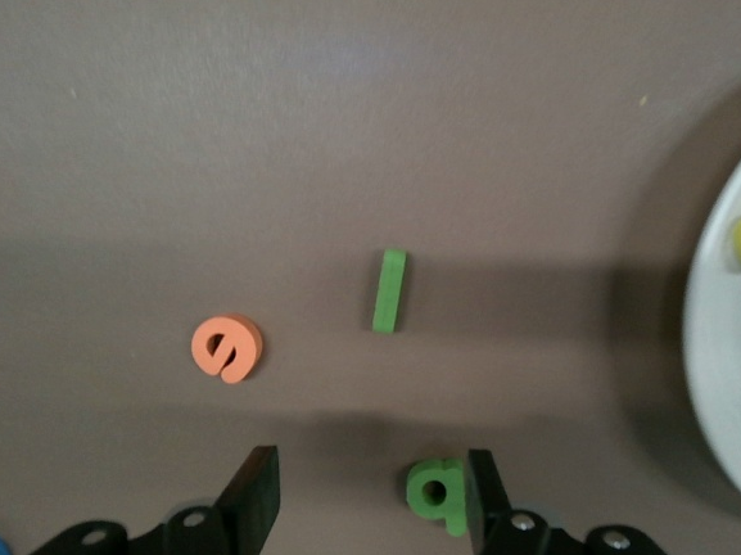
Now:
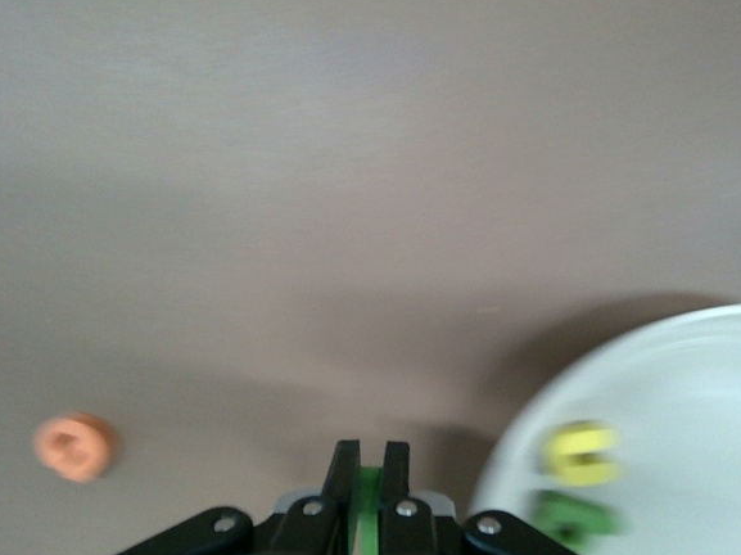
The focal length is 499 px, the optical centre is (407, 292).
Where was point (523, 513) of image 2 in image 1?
[722, 318]
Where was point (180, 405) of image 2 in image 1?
[329, 283]
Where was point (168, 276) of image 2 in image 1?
[292, 142]
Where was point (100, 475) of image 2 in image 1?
[259, 378]
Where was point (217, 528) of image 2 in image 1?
on the gripper
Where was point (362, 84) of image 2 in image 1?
out of view
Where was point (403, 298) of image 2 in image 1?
[550, 110]
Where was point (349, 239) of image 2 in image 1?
[480, 56]
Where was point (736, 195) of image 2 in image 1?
out of view
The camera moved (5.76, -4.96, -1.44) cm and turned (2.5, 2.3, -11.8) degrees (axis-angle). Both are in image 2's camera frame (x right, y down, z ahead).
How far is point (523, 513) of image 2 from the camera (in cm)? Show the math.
Same point in image 1: (722, 318)
Lens distortion: small
With the camera's turn undone = (722, 318) rotated by (-2.5, -2.3, 11.8) degrees = (683, 400)
Shift in x = 683 - 523 = 160 px
Pixels from centre = 683 - 407 = 276 px
Depth = (focal length · move right - pixels from centre · move ahead) / shift = (499 · 5.76 - 276 · (-1.44)) / 160 = (2874.24 - (-397.44)) / 160 = 3271.68 / 160 = 20.4 cm
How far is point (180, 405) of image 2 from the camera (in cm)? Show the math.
Same point in image 1: (329, 283)
Lens distortion: small
With the camera's turn undone = (329, 283) rotated by (-2.5, -2.3, 11.8) degrees = (310, 287)
Shift in x = 310 - 180 = 130 px
Pixels from centre = 310 - 407 = -97 px
Depth = (focal length · move right - pixels from centre · move ahead) / shift = (499 · 5.76 - (-97) · (-1.44)) / 130 = (2874.24 - 139.68) / 130 = 2734.56 / 130 = 21.0 cm
